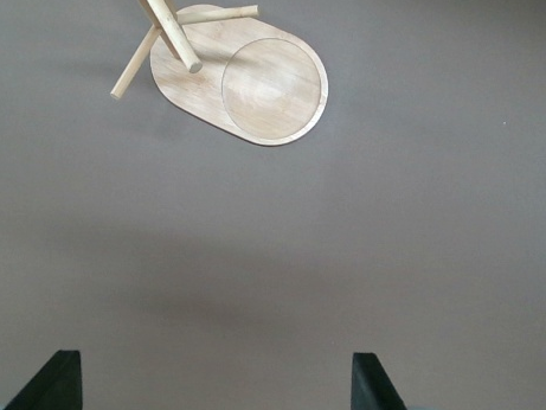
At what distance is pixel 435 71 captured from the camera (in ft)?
1.851

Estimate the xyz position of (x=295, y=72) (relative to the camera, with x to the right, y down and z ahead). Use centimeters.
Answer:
(2.6, -15.7, 54.3)

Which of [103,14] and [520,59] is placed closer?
[103,14]

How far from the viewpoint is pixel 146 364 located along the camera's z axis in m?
0.577

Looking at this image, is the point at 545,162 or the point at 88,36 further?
the point at 545,162

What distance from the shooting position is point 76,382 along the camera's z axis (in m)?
0.144

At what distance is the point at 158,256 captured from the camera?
56.3 centimetres

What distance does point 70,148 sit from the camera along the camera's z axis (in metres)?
0.540

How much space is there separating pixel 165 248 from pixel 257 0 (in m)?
0.320

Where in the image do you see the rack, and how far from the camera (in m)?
(256, 76), 0.541 m

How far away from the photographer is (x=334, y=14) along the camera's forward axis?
0.547 metres

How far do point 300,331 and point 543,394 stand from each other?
331mm

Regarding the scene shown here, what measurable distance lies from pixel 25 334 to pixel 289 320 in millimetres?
331

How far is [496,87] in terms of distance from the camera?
572 millimetres

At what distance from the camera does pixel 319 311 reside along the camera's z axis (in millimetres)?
587

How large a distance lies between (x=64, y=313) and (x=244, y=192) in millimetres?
270

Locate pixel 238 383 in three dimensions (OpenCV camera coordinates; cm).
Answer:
(-4.4, 22.6, 58.9)
